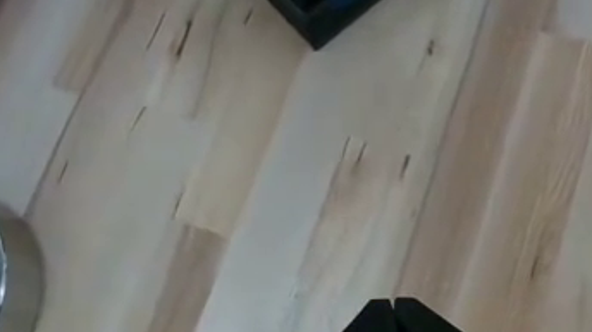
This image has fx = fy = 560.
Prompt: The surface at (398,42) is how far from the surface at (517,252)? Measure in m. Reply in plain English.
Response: The surface at (517,252) and the surface at (398,42) are 0.147 m apart.

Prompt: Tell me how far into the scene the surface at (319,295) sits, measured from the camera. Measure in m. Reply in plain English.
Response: The z-distance from the camera to the surface at (319,295) is 0.305 m.

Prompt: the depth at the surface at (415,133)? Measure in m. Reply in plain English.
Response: Measured from the camera, the surface at (415,133) is 0.328 m away.

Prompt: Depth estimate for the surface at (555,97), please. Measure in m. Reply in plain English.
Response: Measured from the camera, the surface at (555,97) is 0.320 m away.

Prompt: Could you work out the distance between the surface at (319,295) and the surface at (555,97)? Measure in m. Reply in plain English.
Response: A string stretched from the surface at (319,295) to the surface at (555,97) would measure 0.179 m.

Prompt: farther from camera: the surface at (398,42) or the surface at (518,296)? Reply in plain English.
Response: In terms of distance to the camera, between the surface at (398,42) and the surface at (518,296) the larger belongs to the surface at (398,42).

